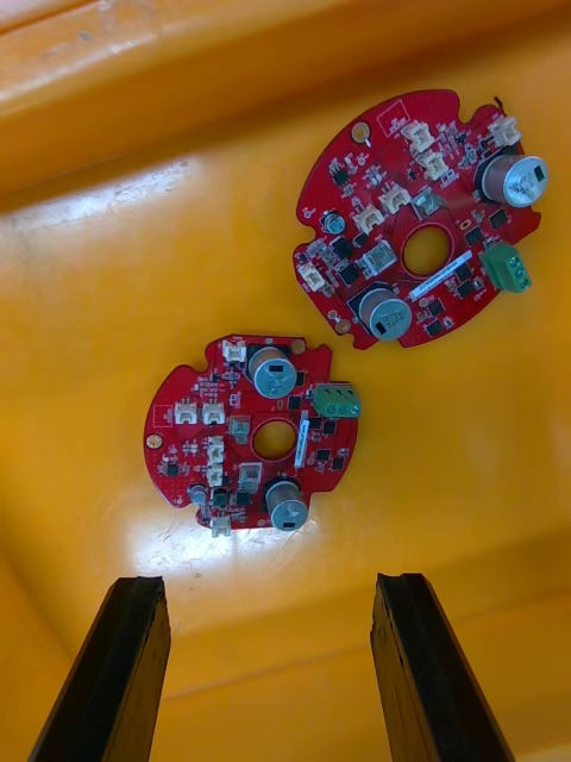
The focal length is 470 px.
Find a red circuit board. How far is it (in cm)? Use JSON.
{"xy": [347, 175], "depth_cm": 15.9}
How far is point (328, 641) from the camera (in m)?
0.25
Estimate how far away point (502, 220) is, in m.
0.17
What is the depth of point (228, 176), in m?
0.17
